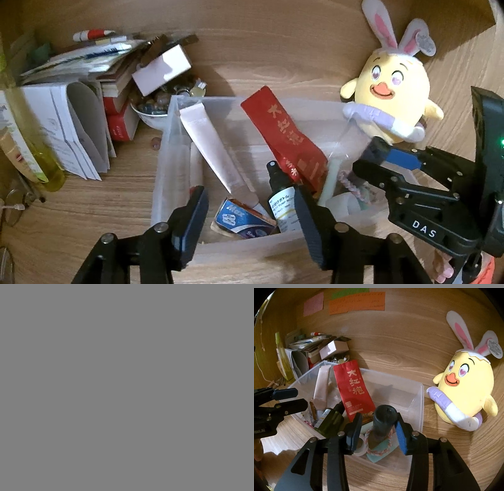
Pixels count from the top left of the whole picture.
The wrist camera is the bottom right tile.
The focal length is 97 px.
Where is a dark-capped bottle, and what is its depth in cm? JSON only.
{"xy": [383, 423], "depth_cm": 9.7}
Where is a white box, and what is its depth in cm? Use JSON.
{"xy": [328, 350], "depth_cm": 24.9}
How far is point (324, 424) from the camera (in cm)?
13.5
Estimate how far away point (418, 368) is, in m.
0.28
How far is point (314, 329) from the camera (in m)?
0.29
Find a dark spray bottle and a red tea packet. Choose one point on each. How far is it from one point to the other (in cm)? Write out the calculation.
Dark spray bottle: pixel (330, 419), depth ~ 14.6 cm
Red tea packet: pixel (354, 387), depth ~ 19.0 cm
Difference across the image ~ 6.4 cm
Depth difference = 19.0 - 14.6 = 4.4 cm
Straight-line distance = sqrt(difference across the image**2 + depth difference**2) = sqrt(6.4**2 + 4.4**2) = 7.8 cm
